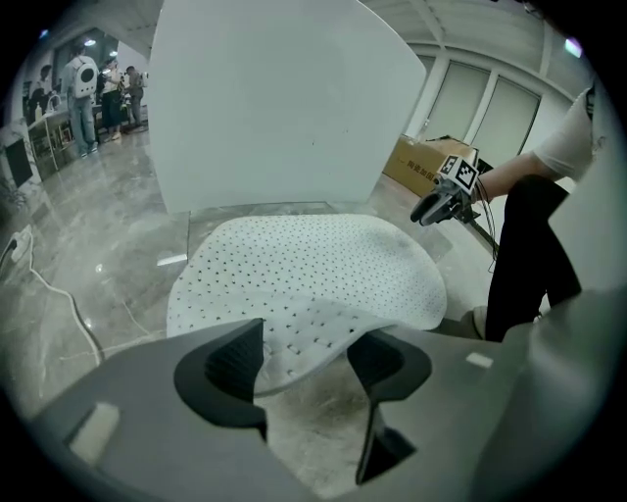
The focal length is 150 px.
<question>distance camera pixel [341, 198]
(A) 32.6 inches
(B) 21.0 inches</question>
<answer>B</answer>
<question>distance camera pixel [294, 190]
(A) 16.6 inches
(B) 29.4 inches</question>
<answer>A</answer>
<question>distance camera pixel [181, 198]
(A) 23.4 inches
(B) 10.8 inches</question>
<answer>B</answer>
